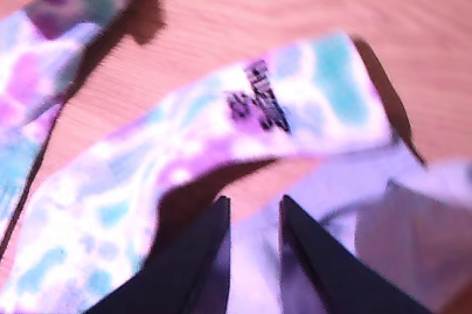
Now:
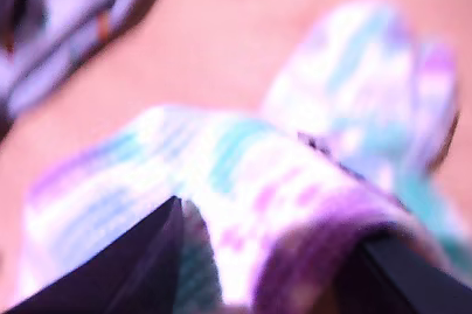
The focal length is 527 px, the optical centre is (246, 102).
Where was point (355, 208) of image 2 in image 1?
moved
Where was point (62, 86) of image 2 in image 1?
out of view
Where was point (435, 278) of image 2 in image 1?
on the gripper
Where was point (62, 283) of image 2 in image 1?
on the gripper
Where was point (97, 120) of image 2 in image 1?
out of view
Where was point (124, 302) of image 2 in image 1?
on the gripper
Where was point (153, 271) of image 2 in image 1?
on the gripper
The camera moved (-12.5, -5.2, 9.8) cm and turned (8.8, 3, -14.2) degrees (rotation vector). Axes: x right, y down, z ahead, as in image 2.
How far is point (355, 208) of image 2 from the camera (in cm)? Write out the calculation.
Match in image 1: it moved, so can't triangulate
Depth by eye ≈ 10.8 cm
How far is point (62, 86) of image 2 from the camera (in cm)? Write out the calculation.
Match in image 1: out of view, so can't triangulate
Depth by eye ≈ 23.1 cm
